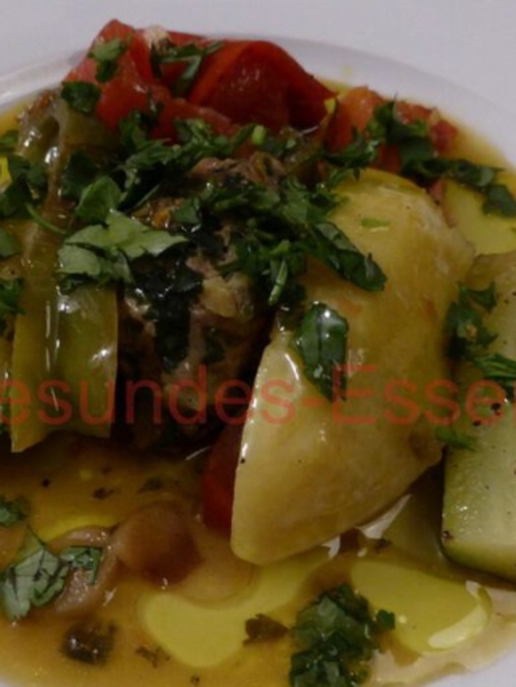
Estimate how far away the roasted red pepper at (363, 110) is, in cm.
21.6
